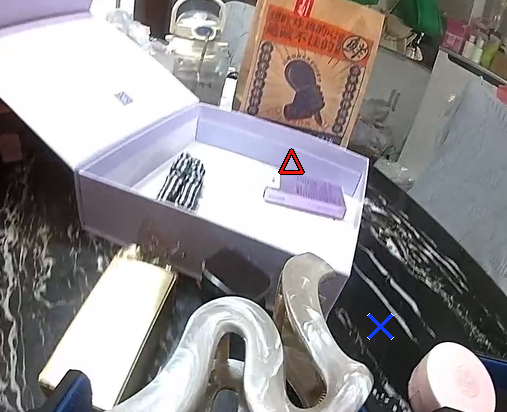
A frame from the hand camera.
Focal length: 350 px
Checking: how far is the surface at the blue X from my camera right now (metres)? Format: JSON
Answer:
{"value_m": 0.266}
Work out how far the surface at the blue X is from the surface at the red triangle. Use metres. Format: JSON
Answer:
{"value_m": 0.233}
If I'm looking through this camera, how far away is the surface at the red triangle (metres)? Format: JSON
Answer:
{"value_m": 0.433}
